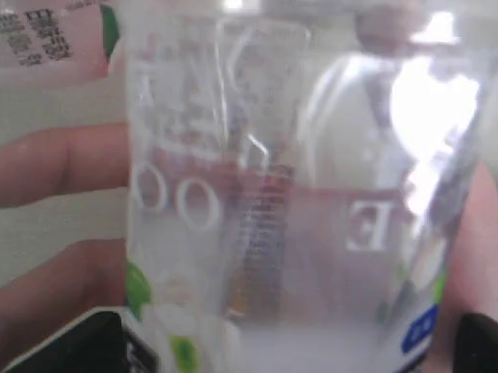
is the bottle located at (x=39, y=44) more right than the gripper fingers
no
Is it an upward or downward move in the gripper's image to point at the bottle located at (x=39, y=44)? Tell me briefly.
Should be up.
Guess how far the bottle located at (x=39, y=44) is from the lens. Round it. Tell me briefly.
Approximately 4 inches.
